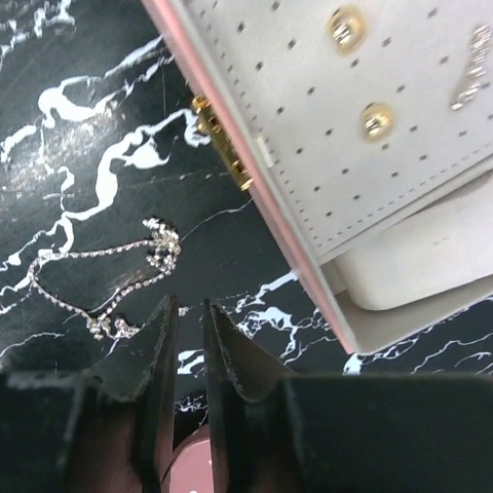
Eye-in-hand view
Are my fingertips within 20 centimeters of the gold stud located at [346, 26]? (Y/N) Y
